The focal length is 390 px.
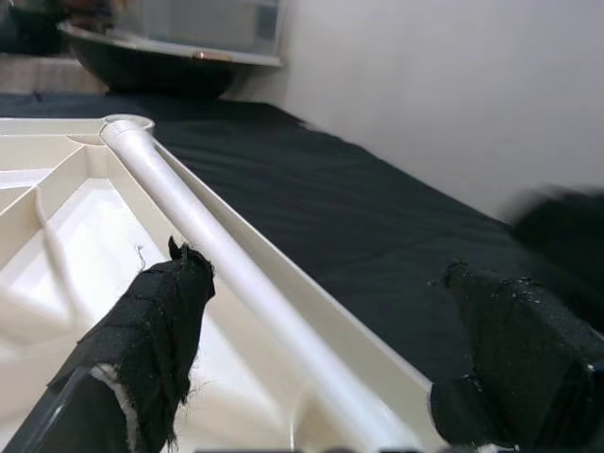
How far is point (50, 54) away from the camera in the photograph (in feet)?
2.946

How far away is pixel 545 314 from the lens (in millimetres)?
71

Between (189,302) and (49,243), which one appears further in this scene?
(49,243)

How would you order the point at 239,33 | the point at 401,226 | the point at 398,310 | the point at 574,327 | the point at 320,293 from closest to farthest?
1. the point at 574,327
2. the point at 320,293
3. the point at 398,310
4. the point at 401,226
5. the point at 239,33

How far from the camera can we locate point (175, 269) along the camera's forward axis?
8.6 centimetres

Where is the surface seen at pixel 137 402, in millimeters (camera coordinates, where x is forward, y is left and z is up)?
(63, 28, -29)

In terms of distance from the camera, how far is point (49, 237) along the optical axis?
24.9 cm

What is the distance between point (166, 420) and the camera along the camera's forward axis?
0.074m

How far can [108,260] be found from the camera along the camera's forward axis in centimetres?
23.8

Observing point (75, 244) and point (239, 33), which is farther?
point (239, 33)

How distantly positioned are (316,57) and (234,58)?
16.1cm

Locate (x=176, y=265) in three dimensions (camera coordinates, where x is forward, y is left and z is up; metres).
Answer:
(0.088, 0.030, -0.009)

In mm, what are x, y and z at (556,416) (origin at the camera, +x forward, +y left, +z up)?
(65, -41, -32)

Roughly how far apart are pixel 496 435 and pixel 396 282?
245 mm

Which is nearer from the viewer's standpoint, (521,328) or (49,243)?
(521,328)

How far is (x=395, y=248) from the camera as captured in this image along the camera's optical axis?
37.2cm

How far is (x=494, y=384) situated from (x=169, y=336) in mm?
67

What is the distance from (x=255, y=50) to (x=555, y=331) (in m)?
0.825

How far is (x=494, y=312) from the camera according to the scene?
8.3 centimetres

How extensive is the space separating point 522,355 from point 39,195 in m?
0.291

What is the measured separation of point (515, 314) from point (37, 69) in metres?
1.090

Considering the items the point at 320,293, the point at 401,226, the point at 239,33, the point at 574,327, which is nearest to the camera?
the point at 574,327

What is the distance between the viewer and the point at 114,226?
0.894 ft
